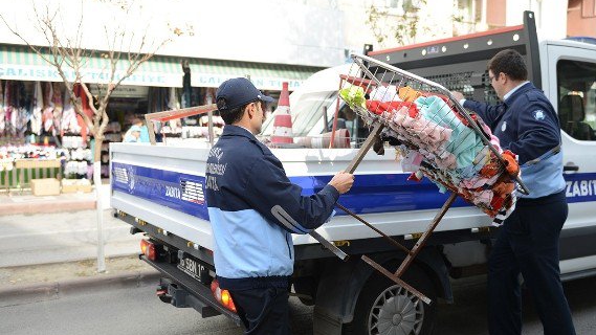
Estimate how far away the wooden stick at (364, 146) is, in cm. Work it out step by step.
Edges: (381, 123), (349, 173)
Actual span: about 31.8 cm
Span in pixels = sqrt((381 - 349)^2 + (173 - 123)^2) = 59 px
Focal length: about 640 px
Distance from the camera = focal length * actual span / span in pixels = 640 * 31.8 / 59 = 344.9 cm
